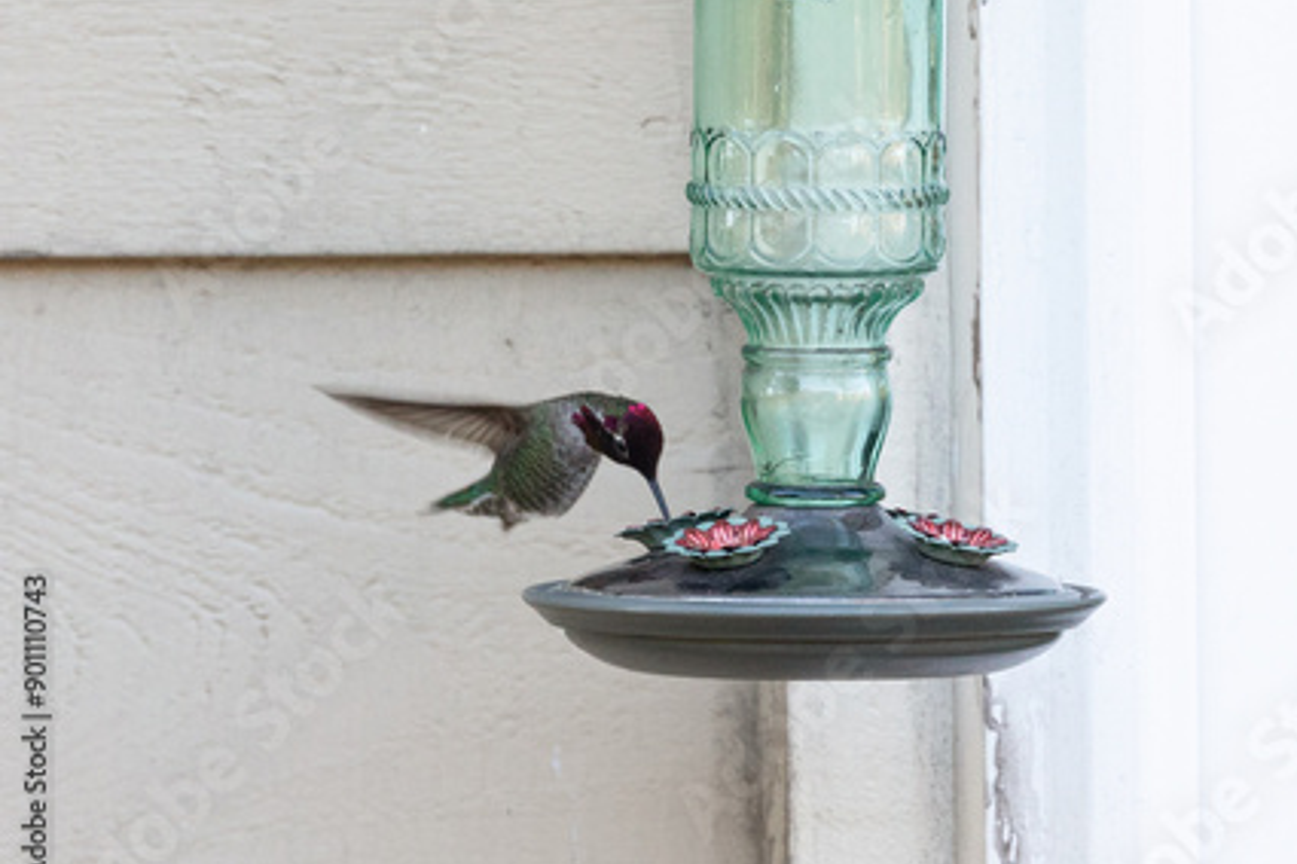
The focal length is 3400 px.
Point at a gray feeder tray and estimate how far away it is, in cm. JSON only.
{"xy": [819, 606], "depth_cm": 90.5}
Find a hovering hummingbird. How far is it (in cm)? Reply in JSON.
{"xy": [532, 447], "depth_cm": 115.6}
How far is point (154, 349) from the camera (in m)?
1.20
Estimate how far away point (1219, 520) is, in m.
1.13
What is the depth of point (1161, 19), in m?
1.12
